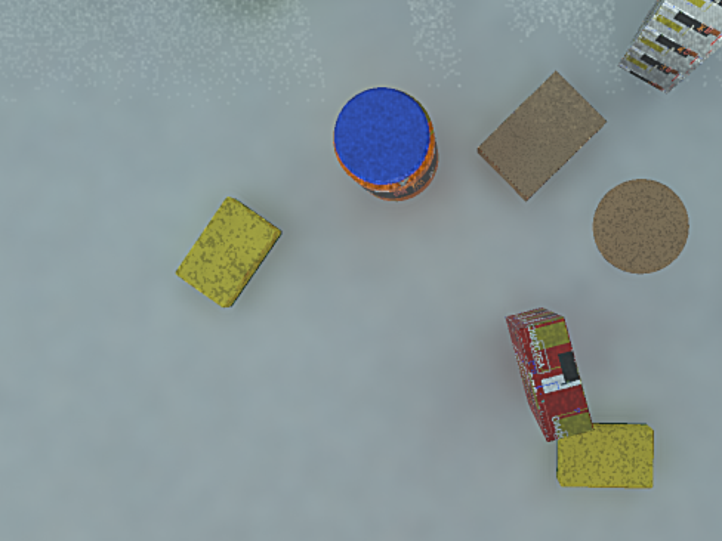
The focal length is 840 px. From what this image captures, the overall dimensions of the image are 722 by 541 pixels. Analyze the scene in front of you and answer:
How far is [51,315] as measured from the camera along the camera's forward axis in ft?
2.93

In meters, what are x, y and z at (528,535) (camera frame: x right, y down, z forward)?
(0.168, 0.267, 0.832)

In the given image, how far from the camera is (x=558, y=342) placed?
642 mm

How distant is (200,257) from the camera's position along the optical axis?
0.85 metres

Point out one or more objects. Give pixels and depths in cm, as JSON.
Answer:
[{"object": "box", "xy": [549, 373], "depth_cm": 64.2}, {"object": "sponge", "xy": [607, 457], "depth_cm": 79.3}]

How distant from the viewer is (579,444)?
2.612 feet

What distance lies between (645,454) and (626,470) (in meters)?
0.02

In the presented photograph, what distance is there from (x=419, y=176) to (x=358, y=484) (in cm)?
32.6

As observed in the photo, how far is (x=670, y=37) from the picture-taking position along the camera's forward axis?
0.68m

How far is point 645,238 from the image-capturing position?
815mm

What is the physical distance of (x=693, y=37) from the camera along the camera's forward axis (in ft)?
2.15

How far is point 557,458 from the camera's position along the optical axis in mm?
825

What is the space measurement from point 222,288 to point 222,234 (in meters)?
0.05

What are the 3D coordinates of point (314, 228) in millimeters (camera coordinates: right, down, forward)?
(-46, -42, 859)
